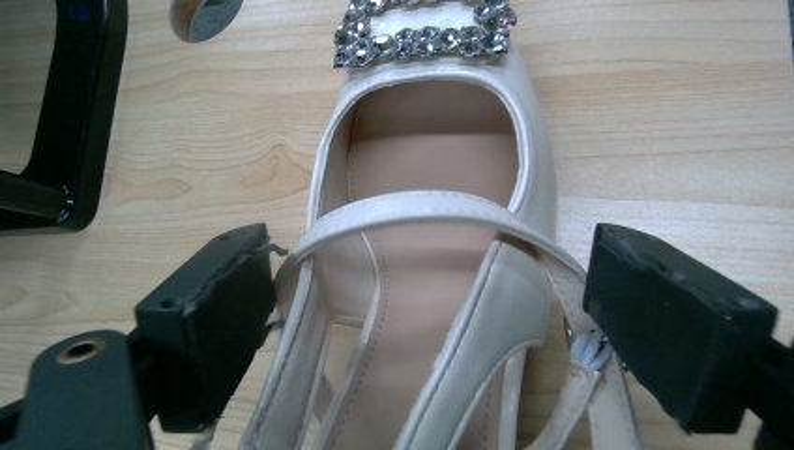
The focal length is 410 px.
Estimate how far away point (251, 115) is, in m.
0.192
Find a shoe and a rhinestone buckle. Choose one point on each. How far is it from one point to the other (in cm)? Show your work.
Shoe: pixel (422, 282), depth ≈ 13.2 cm
Rhinestone buckle: pixel (426, 32), depth ≈ 12.2 cm
Gap across the image ≈ 7.6 cm
Depth gap = 13.2 - 12.2 = 1.0 cm
Straight-line distance = √(gap across the image² + depth gap²) = √(7.6² + 1.0²) = 7.7 cm
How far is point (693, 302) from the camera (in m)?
0.063
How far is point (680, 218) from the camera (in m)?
0.132
